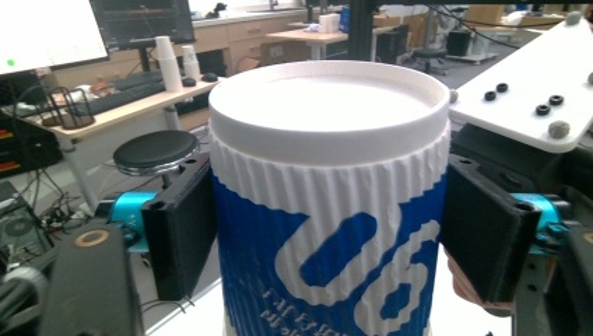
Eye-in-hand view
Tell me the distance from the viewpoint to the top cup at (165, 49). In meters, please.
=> 1.340 meters.
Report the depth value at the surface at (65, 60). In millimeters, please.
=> 1269 millimeters.
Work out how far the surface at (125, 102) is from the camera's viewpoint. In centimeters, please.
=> 129.1 centimeters.
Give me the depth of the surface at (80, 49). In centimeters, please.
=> 129.8 centimeters.
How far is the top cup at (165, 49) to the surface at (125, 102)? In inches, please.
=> 11.6 inches.
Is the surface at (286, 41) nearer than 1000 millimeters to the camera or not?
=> No.
